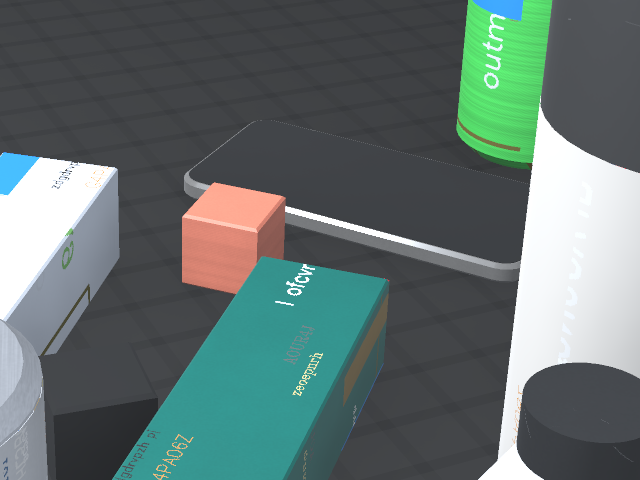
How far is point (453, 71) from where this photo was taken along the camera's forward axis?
795mm

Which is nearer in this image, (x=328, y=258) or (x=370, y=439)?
(x=370, y=439)

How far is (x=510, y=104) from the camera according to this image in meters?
0.687

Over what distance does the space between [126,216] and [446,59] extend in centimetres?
22.2

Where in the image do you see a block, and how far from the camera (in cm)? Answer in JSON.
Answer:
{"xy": [94, 410], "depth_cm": 48.6}

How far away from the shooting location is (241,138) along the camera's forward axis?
70.1 cm

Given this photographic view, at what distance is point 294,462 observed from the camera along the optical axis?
46.0cm

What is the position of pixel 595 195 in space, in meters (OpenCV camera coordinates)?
(0.063, -0.010, 0.378)

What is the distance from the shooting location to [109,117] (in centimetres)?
73.3

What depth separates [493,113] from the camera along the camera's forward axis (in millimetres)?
693

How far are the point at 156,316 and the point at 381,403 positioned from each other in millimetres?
93

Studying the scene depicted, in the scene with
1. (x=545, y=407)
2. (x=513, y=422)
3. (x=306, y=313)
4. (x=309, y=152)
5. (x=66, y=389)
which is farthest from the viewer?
(x=309, y=152)

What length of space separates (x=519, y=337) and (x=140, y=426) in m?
0.132

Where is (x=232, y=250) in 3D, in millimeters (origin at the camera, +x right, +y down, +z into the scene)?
(-32, 4, 595)

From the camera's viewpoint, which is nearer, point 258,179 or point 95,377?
point 95,377

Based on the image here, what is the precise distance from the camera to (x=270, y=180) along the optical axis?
66.8cm

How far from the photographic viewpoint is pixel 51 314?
0.553 metres

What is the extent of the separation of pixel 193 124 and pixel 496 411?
242mm

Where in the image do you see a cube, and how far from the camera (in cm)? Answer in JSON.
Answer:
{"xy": [230, 236], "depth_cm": 59.3}
